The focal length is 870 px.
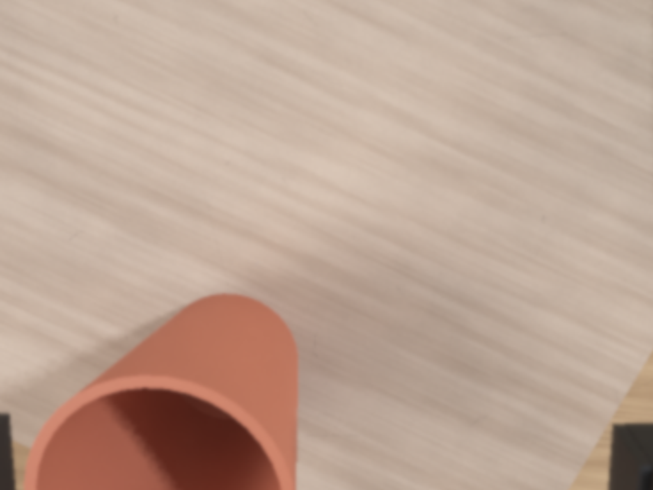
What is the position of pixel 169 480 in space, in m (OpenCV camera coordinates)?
(-0.048, 0.072, 0.269)

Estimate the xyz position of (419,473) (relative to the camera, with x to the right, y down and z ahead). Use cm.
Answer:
(3.3, 8.0, 30.7)

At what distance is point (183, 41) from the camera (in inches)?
10.79

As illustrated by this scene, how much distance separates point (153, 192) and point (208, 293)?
1.53 inches

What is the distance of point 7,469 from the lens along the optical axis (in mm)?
156

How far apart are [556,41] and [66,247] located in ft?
0.569

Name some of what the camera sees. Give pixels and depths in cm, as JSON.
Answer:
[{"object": "cup", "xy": [176, 444], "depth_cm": 28.4}]

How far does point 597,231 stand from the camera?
0.915 feet

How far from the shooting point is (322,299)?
293 mm

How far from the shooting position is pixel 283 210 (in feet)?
0.938

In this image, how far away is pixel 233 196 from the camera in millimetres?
286

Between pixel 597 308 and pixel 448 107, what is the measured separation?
8.2 centimetres

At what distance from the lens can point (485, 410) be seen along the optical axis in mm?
299

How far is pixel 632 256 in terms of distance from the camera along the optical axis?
280 millimetres
